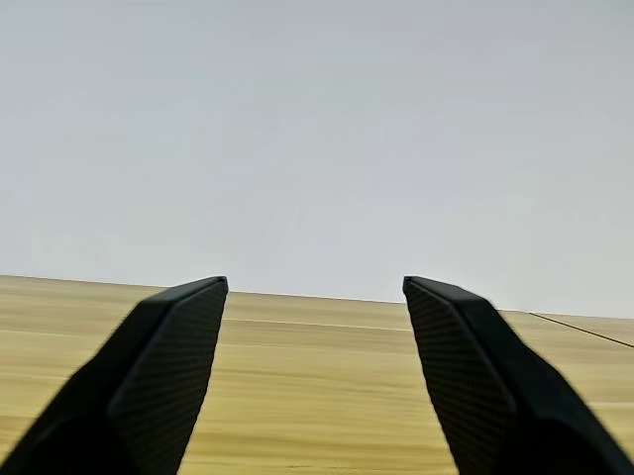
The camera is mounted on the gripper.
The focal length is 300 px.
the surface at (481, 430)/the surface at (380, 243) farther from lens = the surface at (380, 243)
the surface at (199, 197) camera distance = 65.9cm
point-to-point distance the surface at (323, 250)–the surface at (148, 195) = 40.2cm
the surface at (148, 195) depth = 65.7cm
